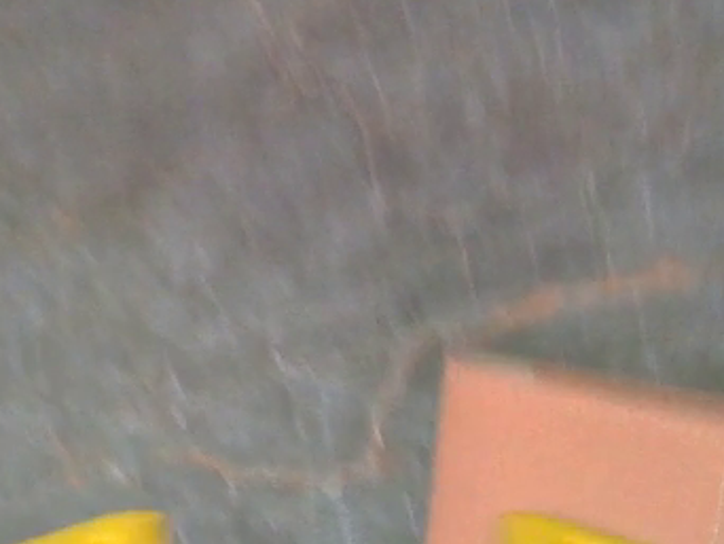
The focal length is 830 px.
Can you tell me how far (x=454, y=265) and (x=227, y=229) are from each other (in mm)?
86

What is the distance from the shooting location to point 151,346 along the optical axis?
0.980 feet

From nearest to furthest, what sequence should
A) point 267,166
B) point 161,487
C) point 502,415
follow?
1. point 502,415
2. point 267,166
3. point 161,487

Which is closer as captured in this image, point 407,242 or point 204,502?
point 407,242

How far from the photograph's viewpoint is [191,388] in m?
0.287

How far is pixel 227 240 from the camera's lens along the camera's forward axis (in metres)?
0.278

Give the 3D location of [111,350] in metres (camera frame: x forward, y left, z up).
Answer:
(0.311, 0.095, -0.030)

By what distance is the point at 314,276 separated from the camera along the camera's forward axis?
10.16 inches

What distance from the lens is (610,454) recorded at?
0.187 metres

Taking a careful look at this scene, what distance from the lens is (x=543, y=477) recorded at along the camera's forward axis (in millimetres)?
196

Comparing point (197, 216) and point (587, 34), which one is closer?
point (587, 34)

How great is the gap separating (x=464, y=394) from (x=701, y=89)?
0.303 feet

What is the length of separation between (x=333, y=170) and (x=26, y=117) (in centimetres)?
16.4

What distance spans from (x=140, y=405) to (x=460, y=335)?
0.436ft

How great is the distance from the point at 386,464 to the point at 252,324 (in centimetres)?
6.4

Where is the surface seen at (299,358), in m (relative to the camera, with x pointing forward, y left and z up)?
(0.261, 0.020, -0.027)

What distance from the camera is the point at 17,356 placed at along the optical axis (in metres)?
0.344

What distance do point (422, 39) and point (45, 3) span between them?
0.186 meters

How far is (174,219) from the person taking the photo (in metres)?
0.292

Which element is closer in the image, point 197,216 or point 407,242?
point 407,242

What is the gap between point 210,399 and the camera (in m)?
0.282

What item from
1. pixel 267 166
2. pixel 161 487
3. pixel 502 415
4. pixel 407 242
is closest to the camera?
pixel 502 415

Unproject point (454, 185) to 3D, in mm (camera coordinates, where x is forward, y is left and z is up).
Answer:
(232, -26, 24)
